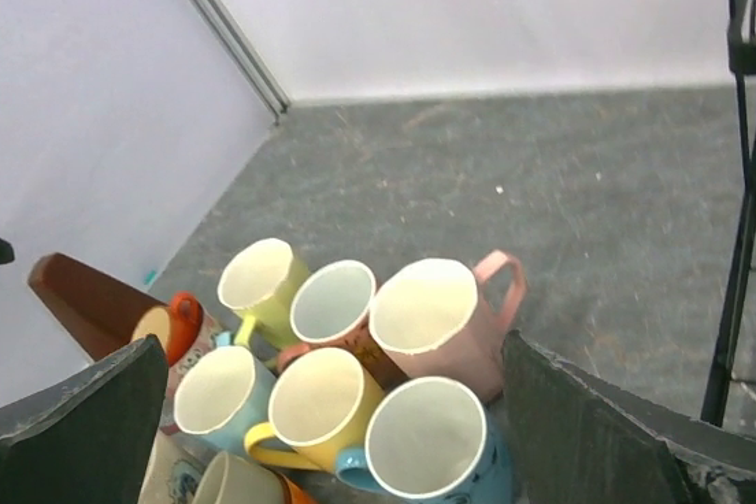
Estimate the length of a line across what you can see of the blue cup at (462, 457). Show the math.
Physical span ≈ 9.8 cm
Endpoints: (373, 418), (513, 480)
Span in the image = √((513 − 373)² + (480 − 418)²) = 153 px
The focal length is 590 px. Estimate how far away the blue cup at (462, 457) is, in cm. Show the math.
Distance = focal length × physical span ÷ span in the image = 590 × 9.8 ÷ 153 = 37.8 cm
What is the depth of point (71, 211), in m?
0.84
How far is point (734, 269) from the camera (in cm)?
36.5
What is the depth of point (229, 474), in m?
0.39
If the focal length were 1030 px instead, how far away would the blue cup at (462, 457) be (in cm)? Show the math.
Distance = focal length × physical span ÷ span in the image = 1030 × 9.8 ÷ 153 = 66.0 cm
